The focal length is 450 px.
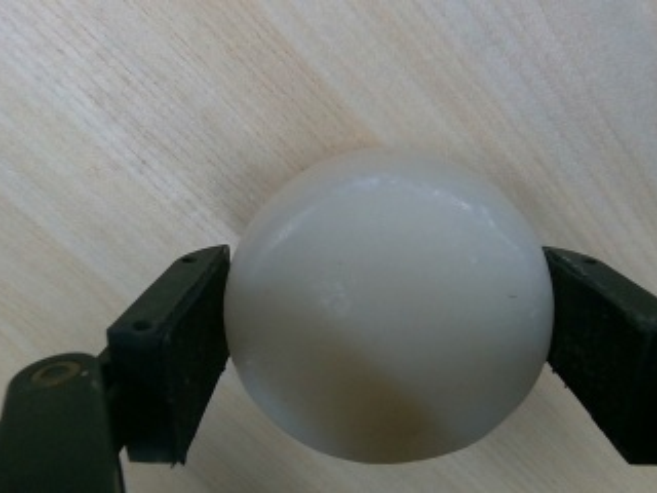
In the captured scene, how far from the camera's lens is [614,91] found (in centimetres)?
10.5

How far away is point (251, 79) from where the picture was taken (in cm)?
10.9

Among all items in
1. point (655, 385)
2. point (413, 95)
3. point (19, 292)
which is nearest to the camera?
point (655, 385)

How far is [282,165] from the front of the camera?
4.53 inches

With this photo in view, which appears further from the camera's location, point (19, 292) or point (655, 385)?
point (19, 292)

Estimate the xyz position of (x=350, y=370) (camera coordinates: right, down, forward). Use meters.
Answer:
(0.004, 0.023, 0.081)

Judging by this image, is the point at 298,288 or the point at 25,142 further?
the point at 25,142

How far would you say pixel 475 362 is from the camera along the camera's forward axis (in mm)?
79

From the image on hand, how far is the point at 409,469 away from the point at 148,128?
0.127 m

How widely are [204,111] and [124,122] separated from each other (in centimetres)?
2.1

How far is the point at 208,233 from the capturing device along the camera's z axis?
0.122 metres

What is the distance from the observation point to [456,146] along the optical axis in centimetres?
11.1

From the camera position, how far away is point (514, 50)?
0.104 meters

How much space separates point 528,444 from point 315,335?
0.320ft

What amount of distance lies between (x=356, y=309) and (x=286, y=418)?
0.090 ft

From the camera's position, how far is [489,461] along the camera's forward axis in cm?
13.9

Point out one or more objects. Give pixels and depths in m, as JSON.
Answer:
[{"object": "wooden counter", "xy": [64, 124], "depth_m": 0.115}]

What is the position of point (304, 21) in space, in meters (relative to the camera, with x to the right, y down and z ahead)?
(-0.005, -0.053, 0.104)
